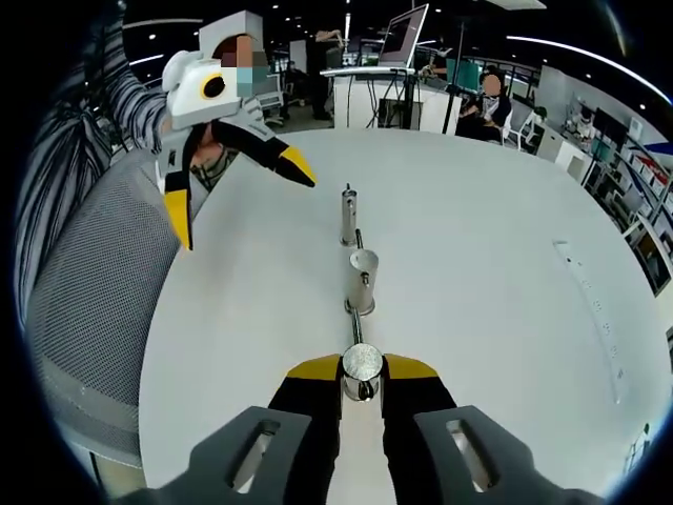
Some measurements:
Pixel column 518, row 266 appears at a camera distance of 8.9 inches.
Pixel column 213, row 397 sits 5.3 inches from the camera.
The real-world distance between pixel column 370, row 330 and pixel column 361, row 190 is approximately 8.3 inches.
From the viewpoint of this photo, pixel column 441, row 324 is 7.2 inches away.
